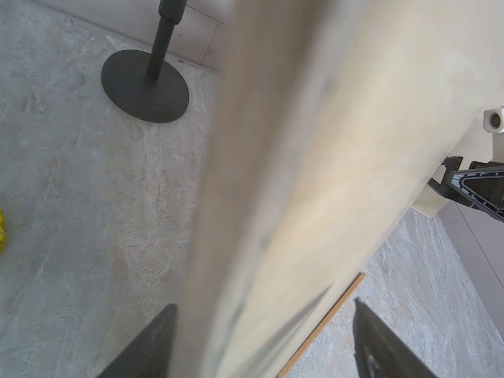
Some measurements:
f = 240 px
Along where the gripper points, the separation between its tips and the black round-based stand @ column 154, row 101 is 27.3 cm.
The side of the gripper that the black round-based stand @ column 154, row 101 is on is the left.
For the arm to point straight at the black round-based stand @ column 154, row 101, its up/down shift in the gripper's own frame is 2.1 cm up.
